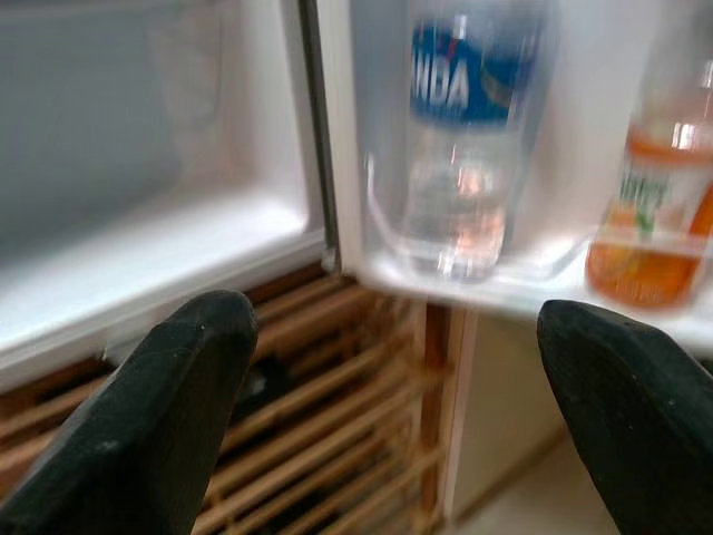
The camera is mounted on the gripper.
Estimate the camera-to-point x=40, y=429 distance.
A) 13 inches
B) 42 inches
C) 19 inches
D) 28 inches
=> A
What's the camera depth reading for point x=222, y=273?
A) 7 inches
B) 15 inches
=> B
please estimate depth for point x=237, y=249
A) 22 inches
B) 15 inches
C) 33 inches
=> B
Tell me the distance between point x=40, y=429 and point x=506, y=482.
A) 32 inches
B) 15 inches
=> A
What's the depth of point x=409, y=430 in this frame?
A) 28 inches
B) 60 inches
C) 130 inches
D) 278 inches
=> A
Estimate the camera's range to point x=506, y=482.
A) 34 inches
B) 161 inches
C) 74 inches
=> A
